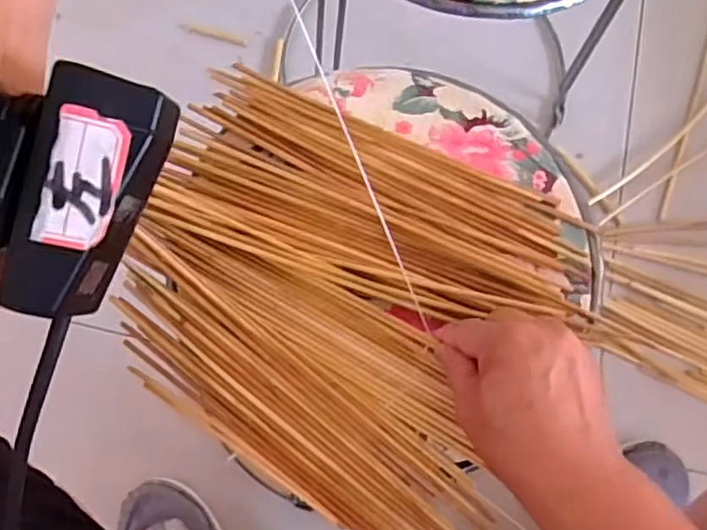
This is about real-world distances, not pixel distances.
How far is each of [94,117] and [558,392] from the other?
25.1 centimetres

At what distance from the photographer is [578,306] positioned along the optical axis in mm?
438

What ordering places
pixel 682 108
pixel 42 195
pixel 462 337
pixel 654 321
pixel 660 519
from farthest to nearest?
pixel 682 108 > pixel 654 321 > pixel 462 337 > pixel 660 519 > pixel 42 195

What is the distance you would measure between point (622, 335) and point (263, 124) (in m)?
0.508

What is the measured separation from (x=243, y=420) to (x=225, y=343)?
4.9 centimetres

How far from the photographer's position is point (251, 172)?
44.5 cm

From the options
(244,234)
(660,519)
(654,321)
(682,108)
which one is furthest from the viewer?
(682,108)

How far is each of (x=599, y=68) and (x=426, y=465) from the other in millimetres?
639

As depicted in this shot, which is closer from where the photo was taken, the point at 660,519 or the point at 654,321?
the point at 660,519

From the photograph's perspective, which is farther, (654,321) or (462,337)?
(654,321)

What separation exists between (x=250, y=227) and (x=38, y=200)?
9.92 inches

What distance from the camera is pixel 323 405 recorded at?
1.323ft

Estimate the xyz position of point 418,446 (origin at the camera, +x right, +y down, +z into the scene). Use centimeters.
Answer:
(4.0, 11.1, 40.5)

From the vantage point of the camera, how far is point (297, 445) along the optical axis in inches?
15.64

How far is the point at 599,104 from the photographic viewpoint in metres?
0.843

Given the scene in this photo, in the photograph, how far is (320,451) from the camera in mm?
397

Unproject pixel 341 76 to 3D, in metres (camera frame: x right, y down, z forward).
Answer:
(-0.009, -0.136, 0.479)

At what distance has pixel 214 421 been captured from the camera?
1.353 ft

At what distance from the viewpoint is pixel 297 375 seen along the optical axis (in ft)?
1.322

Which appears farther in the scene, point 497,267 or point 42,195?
point 497,267

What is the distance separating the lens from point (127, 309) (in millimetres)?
418

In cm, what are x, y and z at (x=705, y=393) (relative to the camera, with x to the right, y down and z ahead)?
(38.1, 14.0, 73.5)

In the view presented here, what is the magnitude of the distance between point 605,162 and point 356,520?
59.9cm
